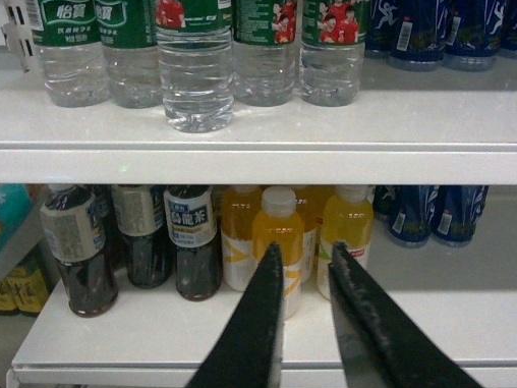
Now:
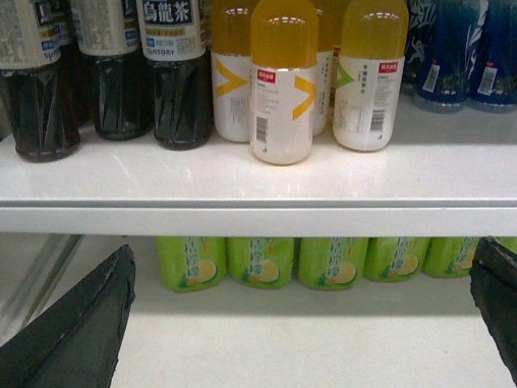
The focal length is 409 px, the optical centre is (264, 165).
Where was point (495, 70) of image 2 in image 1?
[450, 215]
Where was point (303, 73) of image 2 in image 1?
[292, 267]
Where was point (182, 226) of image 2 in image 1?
hidden
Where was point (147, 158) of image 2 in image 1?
[171, 310]
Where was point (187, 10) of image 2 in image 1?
[204, 214]
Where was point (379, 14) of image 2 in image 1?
[350, 215]
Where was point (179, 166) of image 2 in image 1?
[197, 321]
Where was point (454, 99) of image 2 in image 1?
[417, 237]
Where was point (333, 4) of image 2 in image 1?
[315, 195]
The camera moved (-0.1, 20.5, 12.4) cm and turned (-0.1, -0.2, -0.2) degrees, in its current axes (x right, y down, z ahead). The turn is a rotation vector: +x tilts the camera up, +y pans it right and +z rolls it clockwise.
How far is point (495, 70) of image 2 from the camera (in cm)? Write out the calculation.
In image 1: (450, 215)
Lens distortion: small
Corrected for the turn = (450, 215) rotated by (0.1, 0.2, 0.2) degrees = (452, 215)
Parallax in y = 215 - 70 = 145 px
Pixels from centre = 215 - 165 = 50 px
Depth = (focal length · move down - pixels from centre · move ahead) / parallax = (409 · 20.5 - 50 · 12.4) / 145 = (8384.5 - 620) / 145 = 7764.5 / 145 = 53.5 cm
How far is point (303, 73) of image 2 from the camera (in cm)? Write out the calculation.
In image 1: (292, 267)
Lens distortion: small
Corrected for the turn = (292, 267) rotated by (0.1, 0.2, 0.2) degrees = (293, 266)
Parallax in y = 266 - 73 = 193 px
Pixels from centre = 266 - 165 = 101 px
Depth = (focal length · move down - pixels from centre · move ahead) / parallax = (409 · 20.5 - 101 · 12.4) / 193 = (8384.5 - 1252.4) / 193 = 7132.1 / 193 = 37.0 cm
